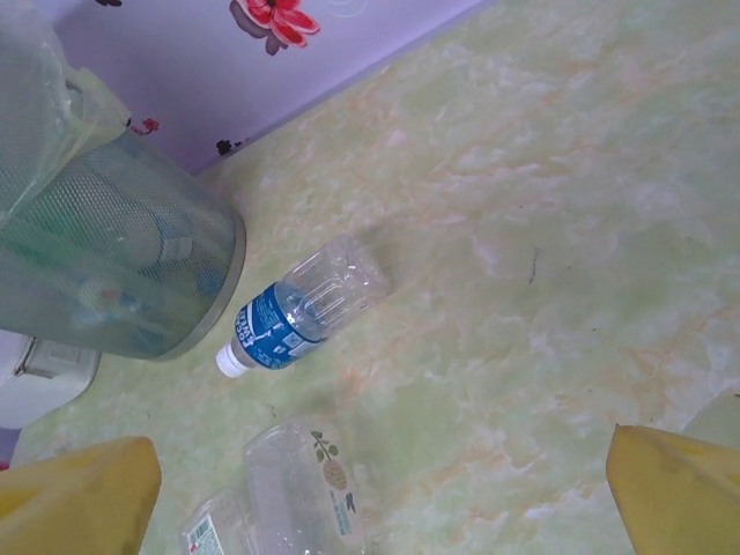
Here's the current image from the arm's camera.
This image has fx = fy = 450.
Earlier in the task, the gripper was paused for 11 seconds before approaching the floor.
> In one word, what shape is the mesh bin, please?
Cylindrical
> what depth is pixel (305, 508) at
27.8 centimetres.
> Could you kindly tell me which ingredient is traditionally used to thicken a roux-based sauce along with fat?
Flour
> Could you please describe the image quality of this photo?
The photo is somewhat soft and grainy, with slightly muted colours.
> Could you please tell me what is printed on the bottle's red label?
The bottle's label is blue, not red.
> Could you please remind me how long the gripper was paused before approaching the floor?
11 seconds
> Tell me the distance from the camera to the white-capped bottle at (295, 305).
35.2 centimetres.
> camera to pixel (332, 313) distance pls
35.5 centimetres.
